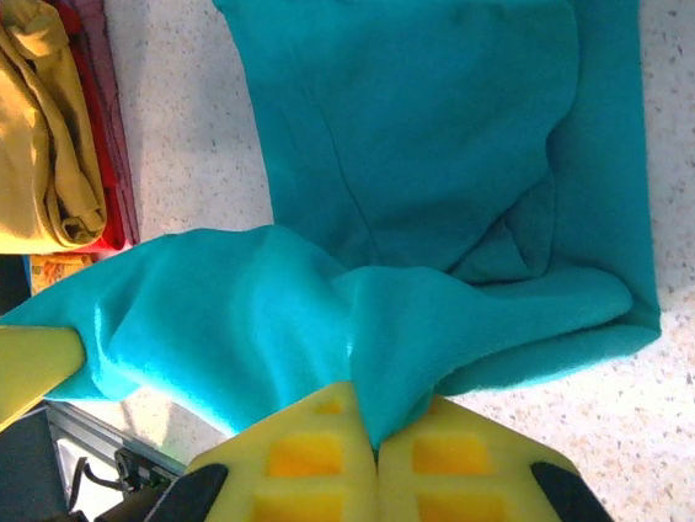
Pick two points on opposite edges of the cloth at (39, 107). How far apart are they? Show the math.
Physical size ≈ 19.7 cm
Opposite edges: (39, 1), (39, 252)
Size in the image = 252 - 1 = 251 px
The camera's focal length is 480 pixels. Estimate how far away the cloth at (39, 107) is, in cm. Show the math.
Distance from the camera = focal length * physical size / size in the image = 480 * 19.7 / 251 = 37.7 cm
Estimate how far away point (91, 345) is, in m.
0.176
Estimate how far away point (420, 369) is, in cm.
8.0
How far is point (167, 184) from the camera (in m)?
0.386
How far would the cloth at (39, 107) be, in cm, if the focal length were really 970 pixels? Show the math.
Distance from the camera = focal length * physical size / size in the image = 970 * 19.7 / 251 = 76.1 cm
